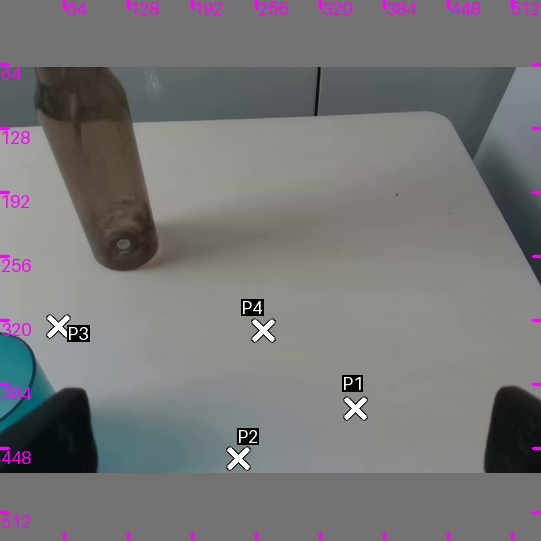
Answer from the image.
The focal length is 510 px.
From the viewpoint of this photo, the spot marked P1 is 40.0cm away.
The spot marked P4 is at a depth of 44.4cm.
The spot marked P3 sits 44.0cm from the camera.
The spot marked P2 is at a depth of 37.2cm.
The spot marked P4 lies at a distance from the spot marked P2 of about 11.1cm.
